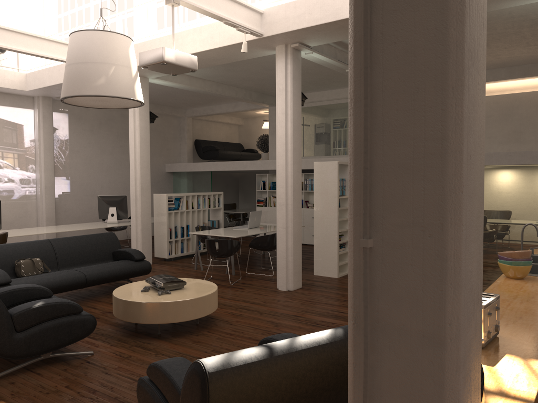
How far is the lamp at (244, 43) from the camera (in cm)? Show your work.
Edge pixels: (244, 32), (244, 52)
Real size: about 36.7 cm
Size in pixels = 52 - 32 = 20 px
Focal length: about 470 px
Distance = focal length * real size / size in pixels = 470 * 36.7 / 20 = 862.5 cm
